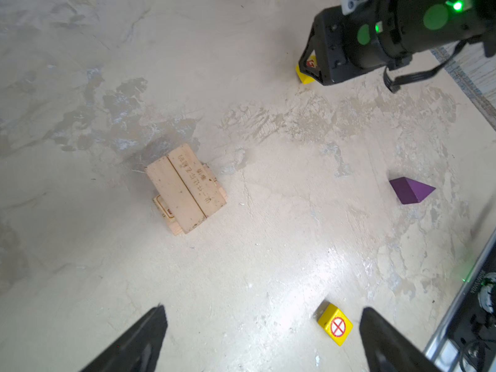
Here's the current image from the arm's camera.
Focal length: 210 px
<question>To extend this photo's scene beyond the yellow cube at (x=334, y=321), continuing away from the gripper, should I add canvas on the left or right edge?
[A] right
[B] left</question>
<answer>[A] right</answer>
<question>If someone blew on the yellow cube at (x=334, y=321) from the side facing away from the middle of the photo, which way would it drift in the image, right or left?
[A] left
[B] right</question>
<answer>[A] left</answer>
